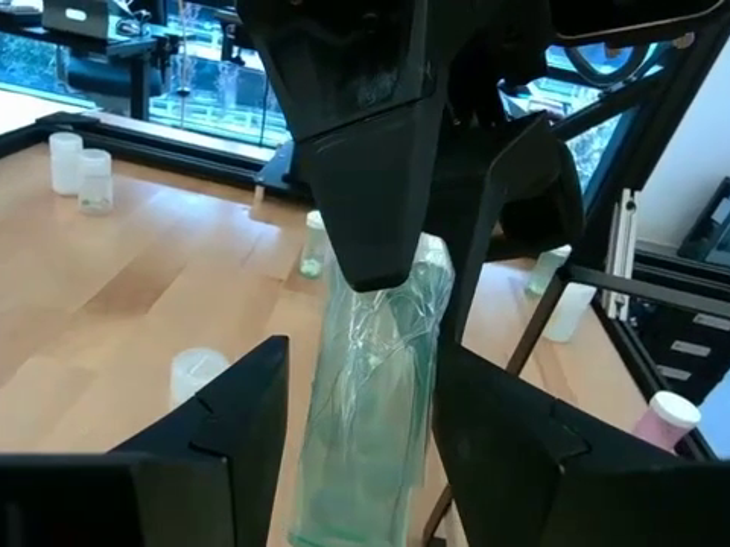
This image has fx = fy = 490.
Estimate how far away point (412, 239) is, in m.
0.096
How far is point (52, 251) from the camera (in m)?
0.452
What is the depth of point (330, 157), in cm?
10.3
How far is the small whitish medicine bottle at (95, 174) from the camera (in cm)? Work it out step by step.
Real size ≈ 6.7 cm
Edges: (95, 149), (95, 213)
Size in the image = 213 − 149 = 64 px
Depth = focal length × real size / size in the image = 490 × 6.7 / 64 = 51.3 cm
